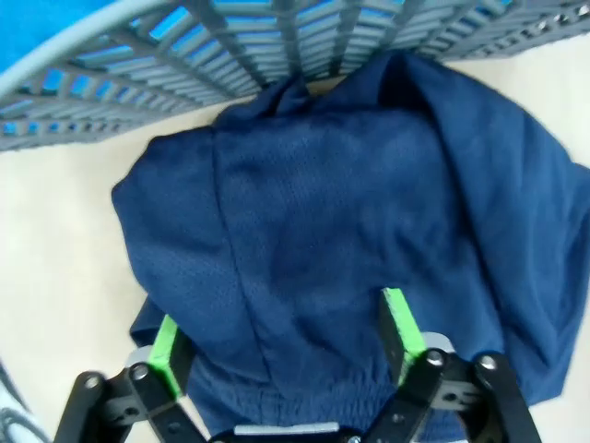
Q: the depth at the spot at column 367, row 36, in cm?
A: Approx. 9.5 cm
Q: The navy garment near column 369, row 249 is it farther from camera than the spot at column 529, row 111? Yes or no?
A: No
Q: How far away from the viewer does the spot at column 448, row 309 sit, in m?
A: Approx. 0.136 m
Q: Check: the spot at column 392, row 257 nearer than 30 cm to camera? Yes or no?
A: Yes
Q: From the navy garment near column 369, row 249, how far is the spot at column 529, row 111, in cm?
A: Approx. 13.7 cm
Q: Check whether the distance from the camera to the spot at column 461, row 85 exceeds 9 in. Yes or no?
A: No
